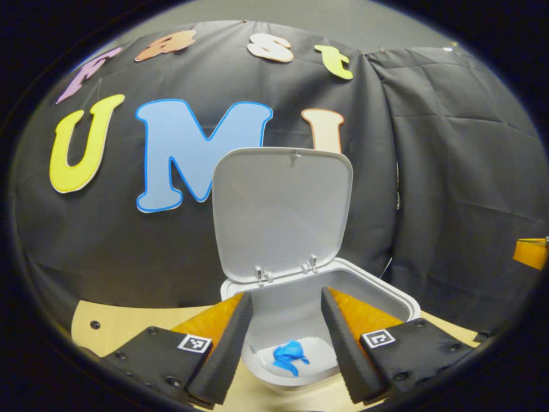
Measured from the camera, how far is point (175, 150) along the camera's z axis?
40.1 cm

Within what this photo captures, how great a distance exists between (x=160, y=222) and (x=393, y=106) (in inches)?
37.95

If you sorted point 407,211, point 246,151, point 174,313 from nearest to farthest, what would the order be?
point 246,151, point 174,313, point 407,211

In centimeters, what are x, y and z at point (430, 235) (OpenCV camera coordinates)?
(51.8, 10.7, 43.9)

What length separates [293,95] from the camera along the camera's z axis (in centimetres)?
50.1

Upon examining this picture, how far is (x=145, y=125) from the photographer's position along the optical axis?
355mm

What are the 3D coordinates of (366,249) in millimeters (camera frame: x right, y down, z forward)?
(323, 171, 567)

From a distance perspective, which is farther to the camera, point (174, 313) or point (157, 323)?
point (174, 313)

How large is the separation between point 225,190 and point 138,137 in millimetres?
379

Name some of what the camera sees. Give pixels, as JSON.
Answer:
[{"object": "garbage bin", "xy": [390, 297]}]

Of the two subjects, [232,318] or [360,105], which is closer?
[232,318]

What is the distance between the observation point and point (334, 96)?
55.5 cm

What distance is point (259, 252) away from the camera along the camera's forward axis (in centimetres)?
25.7

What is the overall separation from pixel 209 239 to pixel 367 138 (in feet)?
2.165

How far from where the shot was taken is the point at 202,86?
0.393m

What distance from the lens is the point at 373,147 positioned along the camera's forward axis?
1.850 ft

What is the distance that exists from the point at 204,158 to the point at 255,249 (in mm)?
316

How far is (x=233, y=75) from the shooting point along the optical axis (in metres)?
0.416
